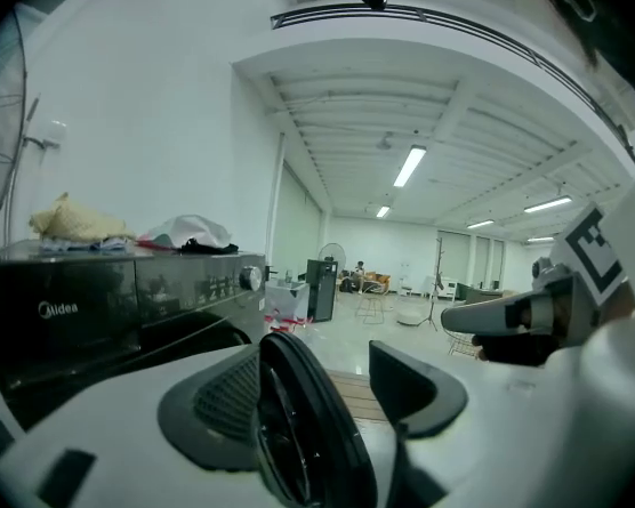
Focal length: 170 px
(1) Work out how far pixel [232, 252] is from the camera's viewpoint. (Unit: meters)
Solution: Pixel [232, 252] sits about 0.432 meters away.
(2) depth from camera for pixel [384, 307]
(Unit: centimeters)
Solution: Approximately 383.8 centimeters.
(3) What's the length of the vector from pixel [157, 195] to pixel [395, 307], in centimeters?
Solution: They're about 450.1 centimeters apart.
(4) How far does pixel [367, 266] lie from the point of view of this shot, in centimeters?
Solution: 532.6 centimeters, roughly.
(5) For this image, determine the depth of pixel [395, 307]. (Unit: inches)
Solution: It's 152.5 inches away.
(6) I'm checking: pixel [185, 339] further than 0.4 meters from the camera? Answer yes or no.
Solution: No.
